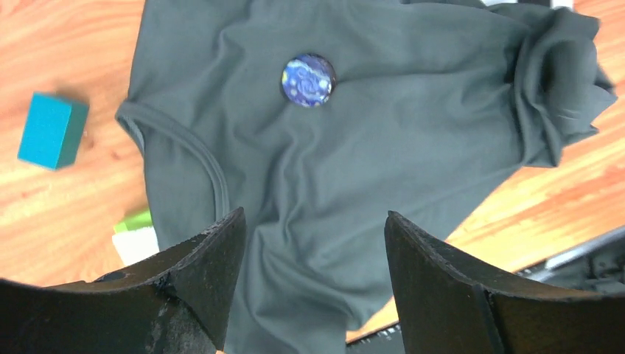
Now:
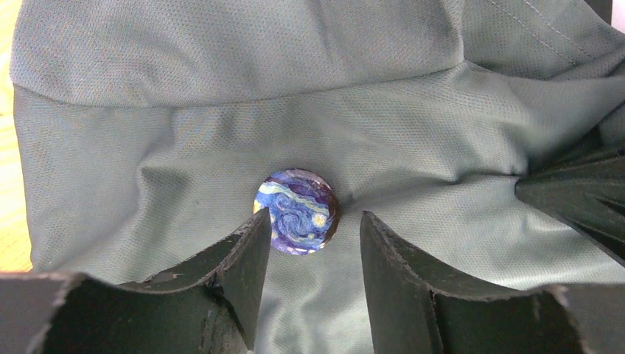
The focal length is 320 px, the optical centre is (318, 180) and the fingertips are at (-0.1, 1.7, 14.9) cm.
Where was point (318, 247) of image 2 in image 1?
[322, 101]
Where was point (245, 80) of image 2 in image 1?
out of view
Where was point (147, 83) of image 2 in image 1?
out of view
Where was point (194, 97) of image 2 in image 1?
out of view
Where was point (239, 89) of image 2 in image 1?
out of view
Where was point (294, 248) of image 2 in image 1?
[306, 100]
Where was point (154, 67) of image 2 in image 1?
out of view
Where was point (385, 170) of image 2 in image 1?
[367, 61]
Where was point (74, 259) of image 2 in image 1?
[161, 90]
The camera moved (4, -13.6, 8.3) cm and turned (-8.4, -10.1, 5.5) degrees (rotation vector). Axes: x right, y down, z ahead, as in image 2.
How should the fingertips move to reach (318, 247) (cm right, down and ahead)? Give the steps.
Same point in image 1: (322, 101)
Lens distortion: small
Corrected for the turn = (322, 101) rotated by (8.4, 10.1, -5.5) degrees = (370, 44)
Shift in y = 44 − 247 = -203 px
Pixels from centre = 44 − 180 = -136 px
Depth = (focal length × move down − pixels from centre × move ahead) ÷ shift = (320 × (-13.6) − (-136) × 8.3) ÷ (-203) = (-4352 − (-1128.8)) ÷ (-203) = -3223.2 ÷ (-203) = 15.9 cm
Right of the camera = (x − centre x) × depth ÷ focal length = (318 − 318) × 15.9 ÷ 320 = 0.0 cm
Down from the camera = (y − centre y) × depth ÷ focal length = (247 − 180) × 15.9 ÷ 320 = 3.3 cm
From the fingertips = (right, down, depth) − fingertips = (0.0, 3.3, 15.9) − (-0.1, 1.7, 14.9) = (0.1, 1.6, 1.0) cm
Is that point where the fingertips would close? maybe
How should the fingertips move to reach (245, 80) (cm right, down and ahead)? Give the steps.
Same point in image 1: out of view, so can't triangulate
Estimated depth ≈ 13.1 cm
Right of the camera = (x − centre x) × depth ÷ focal length = (245 − 318) × 13.1 ÷ 320 = -3.0 cm
Down from the camera = (y − centre y) × depth ÷ focal length = (80 − 180) × 13.1 ÷ 320 = -4.1 cm
From the fingertips = (right, down, depth) − fingertips = (-3.0, -4.1, 13.1) − (-0.1, 1.7, 14.9) = (-2.9, -5.8, -1.8) cm
Is that point where the fingertips would close? no
